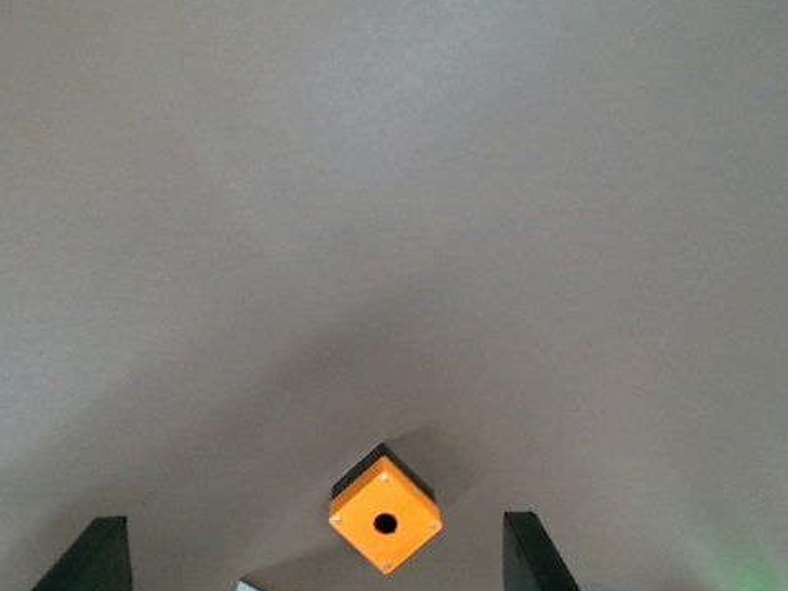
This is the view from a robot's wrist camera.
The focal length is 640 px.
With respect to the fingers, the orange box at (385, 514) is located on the right.
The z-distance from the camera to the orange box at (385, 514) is 0.586 m.
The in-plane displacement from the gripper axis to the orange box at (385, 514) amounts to 0.039 m to the right and 0.191 m down.
